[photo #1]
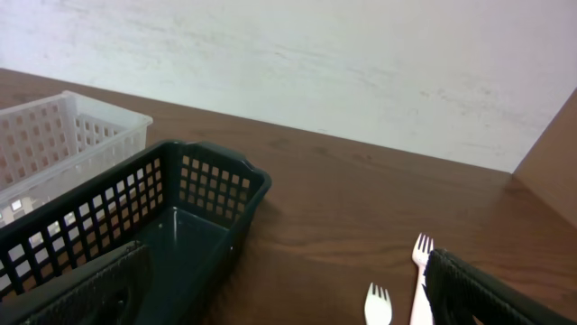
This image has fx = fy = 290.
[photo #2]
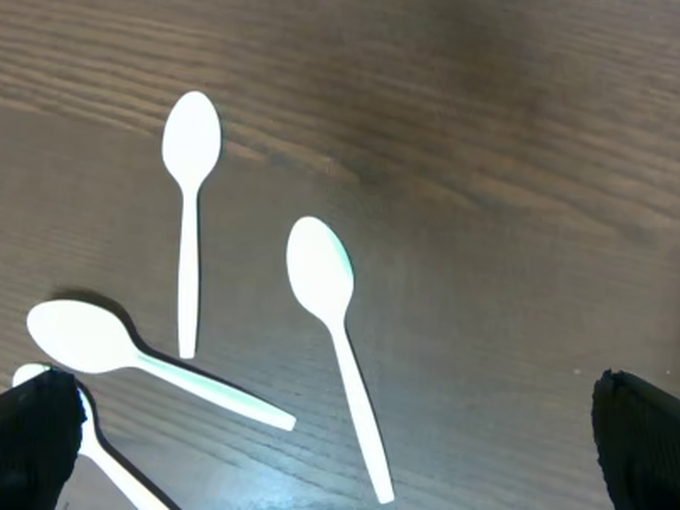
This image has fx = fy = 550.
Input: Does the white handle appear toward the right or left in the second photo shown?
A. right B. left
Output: B.
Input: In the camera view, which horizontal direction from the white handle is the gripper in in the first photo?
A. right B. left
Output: B.
